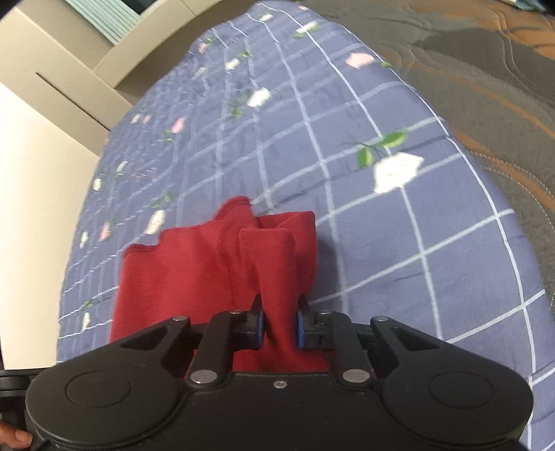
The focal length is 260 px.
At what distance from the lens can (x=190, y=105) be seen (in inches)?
20.82

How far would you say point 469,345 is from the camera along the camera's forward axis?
0.421ft

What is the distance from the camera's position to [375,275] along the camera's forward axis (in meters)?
0.185

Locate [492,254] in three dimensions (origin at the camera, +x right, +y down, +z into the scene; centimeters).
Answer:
(14.7, 1.1, 13.7)

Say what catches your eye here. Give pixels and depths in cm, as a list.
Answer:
- bedspread [399,215]: 19.1 cm
- garment [194,264]: 19.7 cm

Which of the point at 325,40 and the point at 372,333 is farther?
the point at 325,40

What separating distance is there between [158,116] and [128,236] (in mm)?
422

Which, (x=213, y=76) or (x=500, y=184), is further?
(x=213, y=76)

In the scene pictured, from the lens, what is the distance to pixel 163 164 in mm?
465

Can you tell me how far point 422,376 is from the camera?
51 millimetres

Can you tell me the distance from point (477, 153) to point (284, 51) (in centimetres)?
38.4

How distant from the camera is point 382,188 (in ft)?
0.683

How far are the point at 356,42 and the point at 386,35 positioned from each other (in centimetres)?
13.1

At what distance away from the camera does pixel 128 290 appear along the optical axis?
0.672ft

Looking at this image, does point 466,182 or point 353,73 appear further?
point 353,73

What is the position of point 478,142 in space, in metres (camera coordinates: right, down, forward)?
(0.215, -0.106, 0.208)

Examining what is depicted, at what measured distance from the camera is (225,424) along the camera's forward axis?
41 mm

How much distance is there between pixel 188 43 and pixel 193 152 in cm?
160.4
